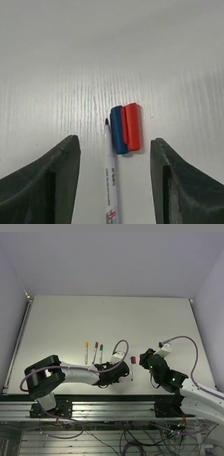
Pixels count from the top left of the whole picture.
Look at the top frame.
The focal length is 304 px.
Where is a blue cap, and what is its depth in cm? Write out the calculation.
Pixel: (118, 129)
Endpoints: (114, 107), (121, 154)
Apparent size = sqrt((121 - 114)^2 + (154 - 107)^2) = 48 px
Physical size: about 4.1 cm
Depth = focal length * physical size / apparent size = 304 * 4.1 / 48 = 26.0 cm
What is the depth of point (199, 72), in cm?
25.6
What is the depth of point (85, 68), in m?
0.30
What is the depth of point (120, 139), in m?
0.26
